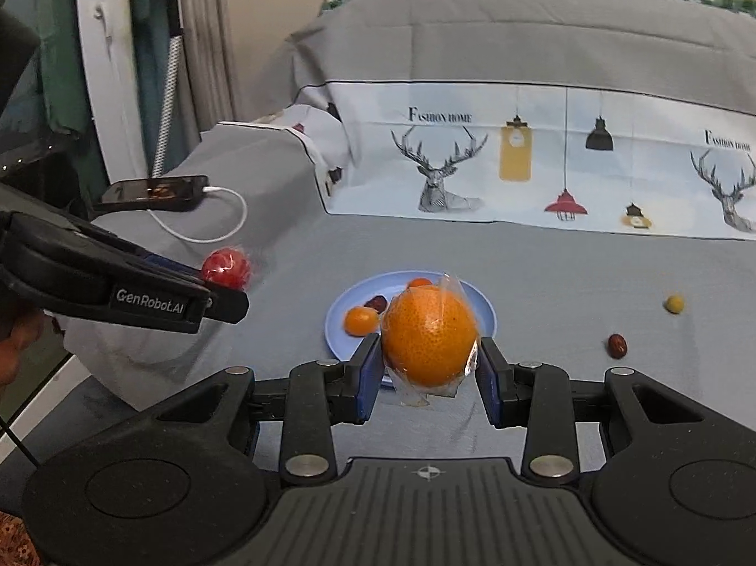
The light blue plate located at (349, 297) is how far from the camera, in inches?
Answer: Somewhere near 20.6 inches.
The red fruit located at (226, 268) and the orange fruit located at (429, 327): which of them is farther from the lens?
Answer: The red fruit is more distant.
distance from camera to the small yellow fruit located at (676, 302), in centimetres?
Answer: About 49.2 centimetres from the camera.
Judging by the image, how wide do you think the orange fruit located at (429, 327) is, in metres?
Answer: Around 0.031 metres, I'd say.
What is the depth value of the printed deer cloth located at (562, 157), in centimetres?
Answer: Estimated at 77.2 centimetres.
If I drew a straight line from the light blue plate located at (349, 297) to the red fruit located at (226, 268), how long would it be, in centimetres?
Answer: About 32.0 centimetres apart.
